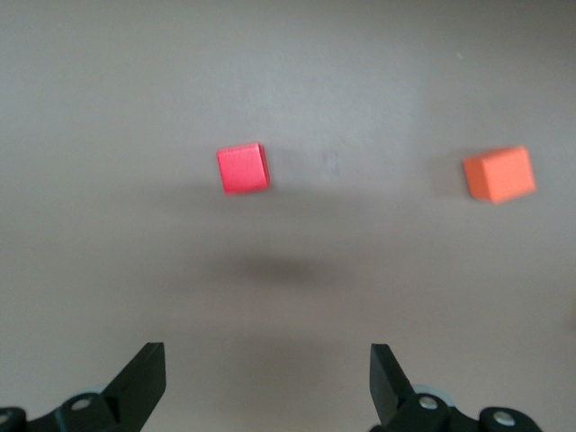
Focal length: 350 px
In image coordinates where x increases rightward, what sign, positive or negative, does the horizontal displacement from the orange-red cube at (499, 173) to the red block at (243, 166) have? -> negative
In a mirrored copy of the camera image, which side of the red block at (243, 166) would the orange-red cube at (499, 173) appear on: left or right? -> left
